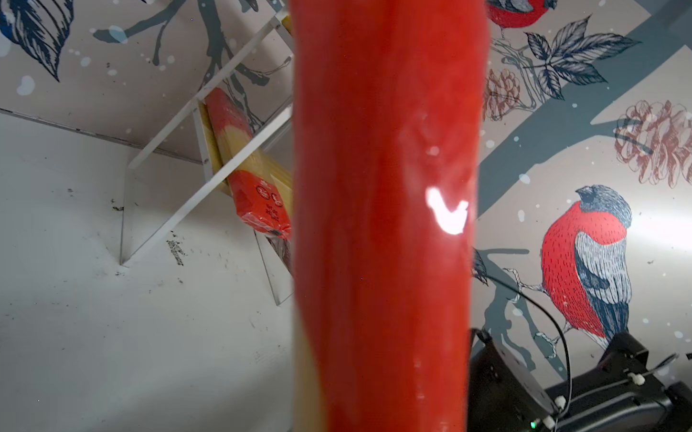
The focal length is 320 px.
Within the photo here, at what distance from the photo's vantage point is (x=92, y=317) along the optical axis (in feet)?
1.178

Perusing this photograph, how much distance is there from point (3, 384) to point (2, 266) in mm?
109

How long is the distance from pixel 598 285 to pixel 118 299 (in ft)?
2.735

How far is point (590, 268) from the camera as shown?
0.652 metres

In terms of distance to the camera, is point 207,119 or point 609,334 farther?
point 609,334

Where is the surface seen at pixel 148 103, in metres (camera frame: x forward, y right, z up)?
(0.605, -0.358, 0.193)

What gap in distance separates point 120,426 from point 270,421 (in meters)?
0.190

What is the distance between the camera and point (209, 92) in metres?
0.531

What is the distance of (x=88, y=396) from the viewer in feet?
1.019

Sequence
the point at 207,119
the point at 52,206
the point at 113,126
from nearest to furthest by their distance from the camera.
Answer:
the point at 52,206 < the point at 207,119 < the point at 113,126

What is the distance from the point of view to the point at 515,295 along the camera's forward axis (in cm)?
69.6

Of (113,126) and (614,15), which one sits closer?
(113,126)

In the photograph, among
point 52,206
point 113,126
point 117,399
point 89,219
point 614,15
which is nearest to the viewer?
point 117,399

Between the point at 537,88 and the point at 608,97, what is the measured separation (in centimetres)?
13.8

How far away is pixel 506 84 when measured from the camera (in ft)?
2.299

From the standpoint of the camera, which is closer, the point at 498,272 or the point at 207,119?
the point at 207,119

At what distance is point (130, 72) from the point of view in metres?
0.544

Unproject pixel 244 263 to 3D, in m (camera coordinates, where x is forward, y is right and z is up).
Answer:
(0.652, -0.197, -0.087)

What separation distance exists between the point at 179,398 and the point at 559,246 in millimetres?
718

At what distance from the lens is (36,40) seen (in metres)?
0.435

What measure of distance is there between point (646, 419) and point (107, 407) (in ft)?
1.694

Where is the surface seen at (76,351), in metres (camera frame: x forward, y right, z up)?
(0.326, -0.254, -0.119)

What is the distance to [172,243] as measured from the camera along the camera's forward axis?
0.526m
